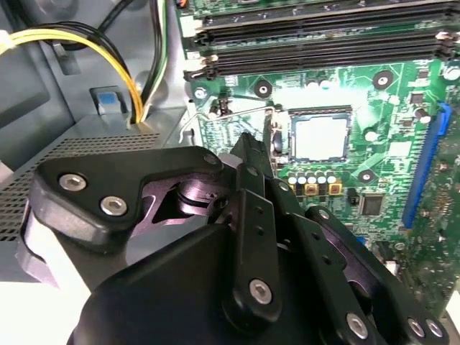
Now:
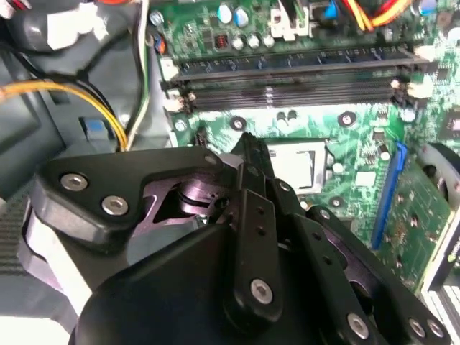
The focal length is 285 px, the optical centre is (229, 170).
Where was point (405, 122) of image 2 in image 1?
[448, 81]
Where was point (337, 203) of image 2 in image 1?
[367, 177]
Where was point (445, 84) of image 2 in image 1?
out of view
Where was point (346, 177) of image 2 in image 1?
[379, 148]
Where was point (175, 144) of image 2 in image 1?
[194, 115]
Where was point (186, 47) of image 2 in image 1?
[209, 2]
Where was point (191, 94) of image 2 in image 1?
[213, 54]
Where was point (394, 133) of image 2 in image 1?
[434, 94]
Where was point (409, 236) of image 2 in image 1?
[454, 205]
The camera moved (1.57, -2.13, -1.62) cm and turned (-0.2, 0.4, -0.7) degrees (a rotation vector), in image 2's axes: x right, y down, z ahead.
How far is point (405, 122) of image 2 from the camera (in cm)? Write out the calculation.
Same point in image 1: (448, 81)
Lens distortion: small
With the camera's turn undone = (448, 81) rotated by (0.2, -0.4, 0.7) degrees = (446, 83)
Parallax in x = 446 - 405 = 41 px
Pixels from centre = 446 - 229 = 217 px
Depth = (focal length * move right - pixels from centre * move ahead) / parallax = (285 * 1.57 - 217 * (-1.62)) / 41 = (447.45 - (-351.54)) / 41 = 798.99 / 41 = 19.5 cm
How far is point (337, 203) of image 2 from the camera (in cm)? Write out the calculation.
Same point in image 1: (367, 177)
Lens distortion: small
With the camera's turn undone = (367, 177) rotated by (0.2, -0.4, 0.7) degrees = (364, 178)
Parallax in x = 364 - 337 = 27 px
Pixels from centre = 364 - 229 = 135 px
Depth = (focal length * move right - pixels from centre * move ahead) / parallax = (285 * 1.57 - 135 * (-1.62)) / 27 = (447.45 - (-218.7)) / 27 = 666.15 / 27 = 24.7 cm
